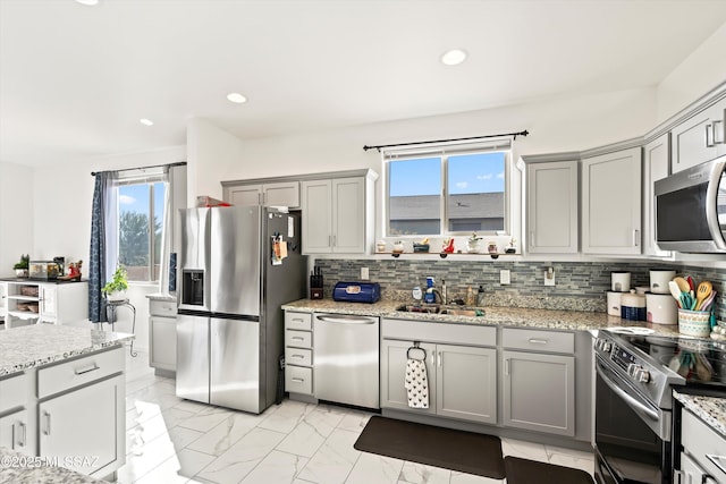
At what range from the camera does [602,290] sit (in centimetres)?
271

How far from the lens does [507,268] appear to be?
117 inches

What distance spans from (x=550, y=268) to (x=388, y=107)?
2.04 metres

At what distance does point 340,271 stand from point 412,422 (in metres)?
1.57

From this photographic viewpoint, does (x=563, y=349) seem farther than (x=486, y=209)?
No

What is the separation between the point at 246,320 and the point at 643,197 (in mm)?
3141

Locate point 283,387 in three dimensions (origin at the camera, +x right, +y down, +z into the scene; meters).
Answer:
(-0.75, 1.36, 3.07)

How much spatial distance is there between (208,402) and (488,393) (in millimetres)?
2422

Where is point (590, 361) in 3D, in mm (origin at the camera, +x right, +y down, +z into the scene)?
(1562, 818, 2258)

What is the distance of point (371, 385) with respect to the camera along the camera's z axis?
2.78 meters

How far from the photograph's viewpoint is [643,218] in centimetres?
223

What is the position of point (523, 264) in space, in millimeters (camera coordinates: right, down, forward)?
(1435, 203, 2939)

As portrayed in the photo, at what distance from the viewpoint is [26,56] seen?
2.21 m

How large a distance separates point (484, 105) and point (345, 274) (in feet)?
6.96

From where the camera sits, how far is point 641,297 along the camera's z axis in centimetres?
240

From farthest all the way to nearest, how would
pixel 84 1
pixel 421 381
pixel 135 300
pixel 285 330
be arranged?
1. pixel 135 300
2. pixel 285 330
3. pixel 421 381
4. pixel 84 1

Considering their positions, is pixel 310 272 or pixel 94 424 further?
pixel 310 272

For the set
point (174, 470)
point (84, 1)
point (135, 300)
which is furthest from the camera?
point (135, 300)

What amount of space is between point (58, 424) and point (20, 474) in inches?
49.8

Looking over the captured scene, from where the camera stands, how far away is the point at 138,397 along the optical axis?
317 cm

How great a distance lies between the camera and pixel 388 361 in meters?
2.73

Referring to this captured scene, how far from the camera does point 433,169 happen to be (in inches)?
133
